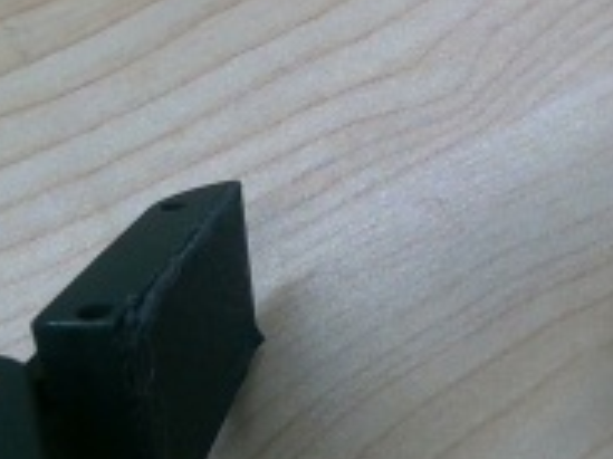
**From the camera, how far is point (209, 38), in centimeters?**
Approximately 13.6 cm.

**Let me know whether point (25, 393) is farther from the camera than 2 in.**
Yep.

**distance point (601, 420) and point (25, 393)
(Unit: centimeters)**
Just about 7.1 cm.

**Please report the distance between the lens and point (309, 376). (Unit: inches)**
Close to 4.1 in.

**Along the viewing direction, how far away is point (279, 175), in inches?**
Depth: 4.8 in.

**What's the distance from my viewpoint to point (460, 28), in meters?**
It's roughly 0.130 m from the lens.

